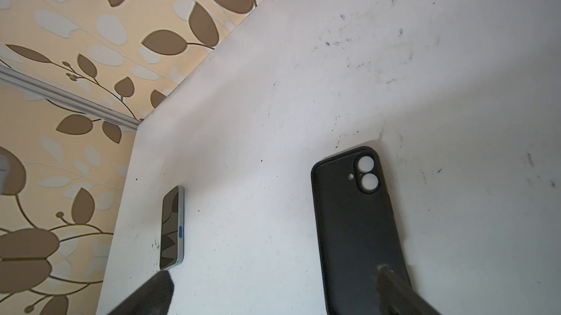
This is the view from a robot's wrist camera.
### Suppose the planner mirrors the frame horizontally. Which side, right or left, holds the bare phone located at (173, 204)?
Right.

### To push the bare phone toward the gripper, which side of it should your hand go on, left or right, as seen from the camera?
Left.

